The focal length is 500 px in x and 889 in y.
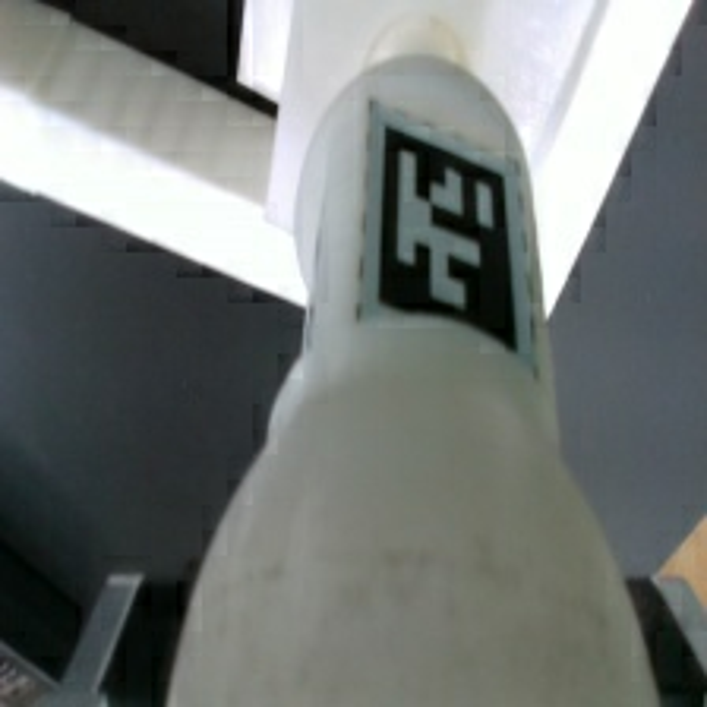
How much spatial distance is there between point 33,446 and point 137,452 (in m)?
0.06

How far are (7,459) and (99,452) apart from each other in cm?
5.2

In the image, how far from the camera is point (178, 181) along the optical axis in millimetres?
158

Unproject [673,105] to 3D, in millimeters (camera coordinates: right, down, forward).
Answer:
(110, -48, 175)

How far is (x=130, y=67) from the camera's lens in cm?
16.4

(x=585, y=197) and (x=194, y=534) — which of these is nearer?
(x=585, y=197)

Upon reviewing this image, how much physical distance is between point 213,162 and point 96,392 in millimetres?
125

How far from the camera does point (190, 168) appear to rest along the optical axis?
6.18 inches

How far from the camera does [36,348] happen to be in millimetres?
232

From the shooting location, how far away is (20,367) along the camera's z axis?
23.8 cm

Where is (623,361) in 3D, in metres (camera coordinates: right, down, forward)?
(0.120, 0.003, 0.226)

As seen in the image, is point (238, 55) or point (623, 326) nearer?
point (238, 55)

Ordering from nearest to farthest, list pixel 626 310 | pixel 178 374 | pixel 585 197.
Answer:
pixel 585 197
pixel 626 310
pixel 178 374

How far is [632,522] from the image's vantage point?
0.910 ft

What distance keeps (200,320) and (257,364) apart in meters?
0.03

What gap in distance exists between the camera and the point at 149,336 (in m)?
0.23

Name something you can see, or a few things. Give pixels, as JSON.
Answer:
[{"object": "bulb", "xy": [411, 380]}]

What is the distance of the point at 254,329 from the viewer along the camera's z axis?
22.4 cm
